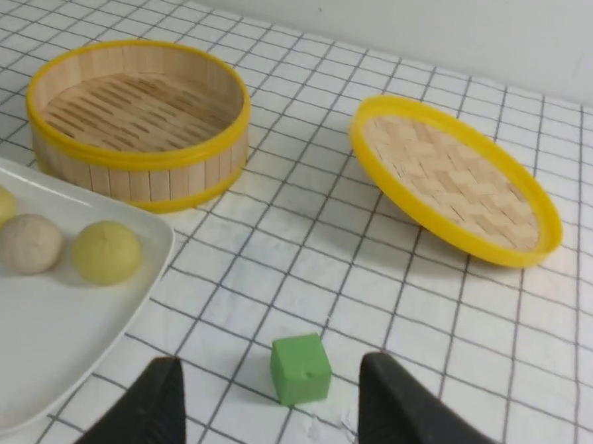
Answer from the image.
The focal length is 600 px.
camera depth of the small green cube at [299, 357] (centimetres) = 42.2
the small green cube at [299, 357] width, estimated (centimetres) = 4.2
